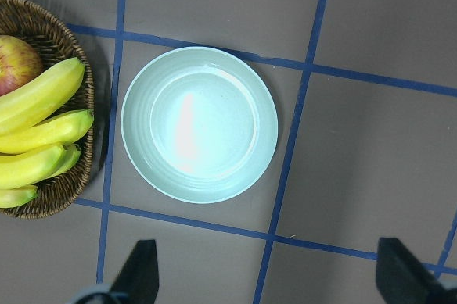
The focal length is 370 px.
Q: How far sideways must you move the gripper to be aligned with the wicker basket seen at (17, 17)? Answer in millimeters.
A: For the wicker basket seen at (17, 17): 287 mm to the left.
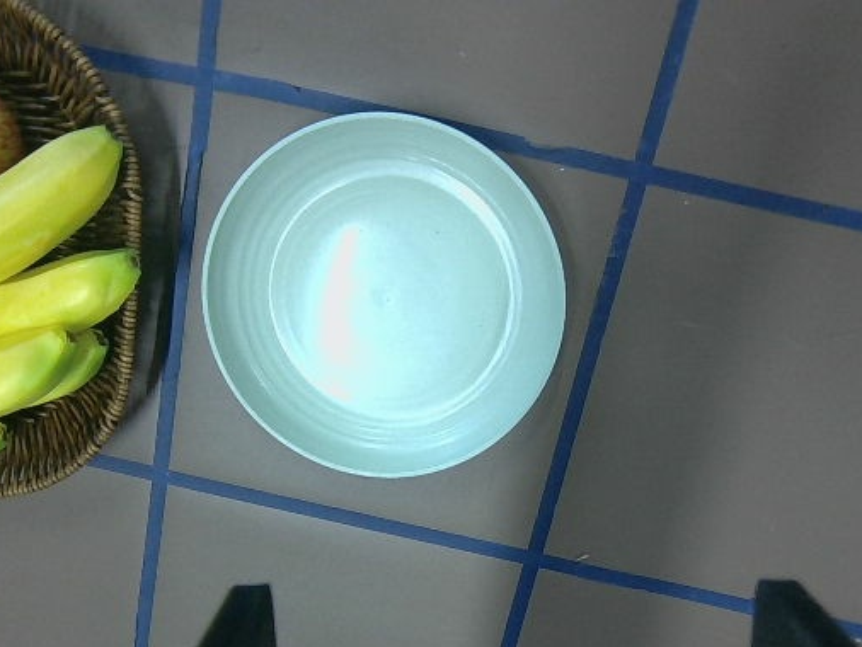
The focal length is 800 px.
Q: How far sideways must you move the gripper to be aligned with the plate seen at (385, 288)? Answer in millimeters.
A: For the plate seen at (385, 288): 57 mm to the left.
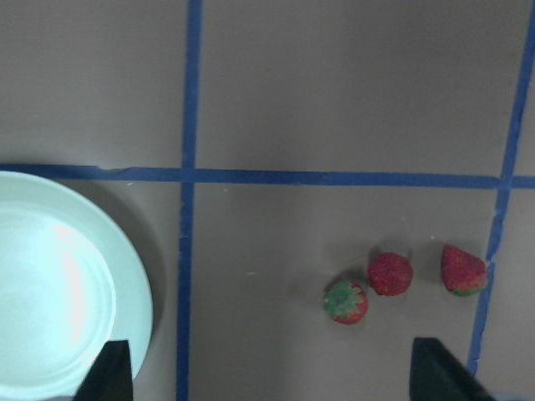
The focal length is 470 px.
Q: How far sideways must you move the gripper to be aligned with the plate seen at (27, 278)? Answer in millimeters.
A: For the plate seen at (27, 278): 167 mm to the left.
